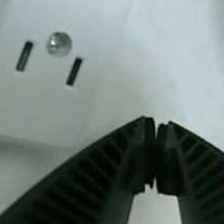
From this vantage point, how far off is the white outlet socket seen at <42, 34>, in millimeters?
The depth is 105 millimeters.
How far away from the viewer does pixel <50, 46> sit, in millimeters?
Pixel <50, 46> sits about 107 millimeters away.
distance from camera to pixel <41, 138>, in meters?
Depth: 0.113 meters.
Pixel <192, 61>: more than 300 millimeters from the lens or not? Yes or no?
no
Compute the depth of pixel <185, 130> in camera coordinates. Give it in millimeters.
It's about 120 millimeters away.
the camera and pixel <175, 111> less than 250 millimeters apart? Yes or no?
yes
